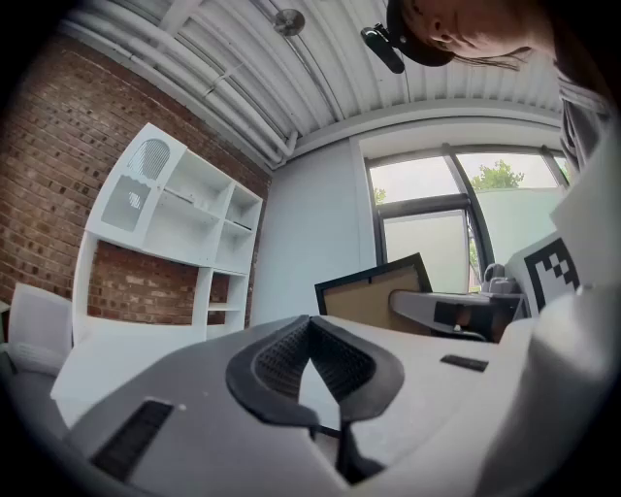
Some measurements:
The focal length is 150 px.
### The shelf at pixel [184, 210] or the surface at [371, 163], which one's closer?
the shelf at pixel [184, 210]

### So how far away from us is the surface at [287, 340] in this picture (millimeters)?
77 mm

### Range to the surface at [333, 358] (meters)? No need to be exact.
0.08 m

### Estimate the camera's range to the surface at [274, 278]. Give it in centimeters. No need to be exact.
134 cm

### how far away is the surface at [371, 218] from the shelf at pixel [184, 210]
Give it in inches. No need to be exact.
51 in

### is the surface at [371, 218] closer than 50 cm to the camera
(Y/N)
N

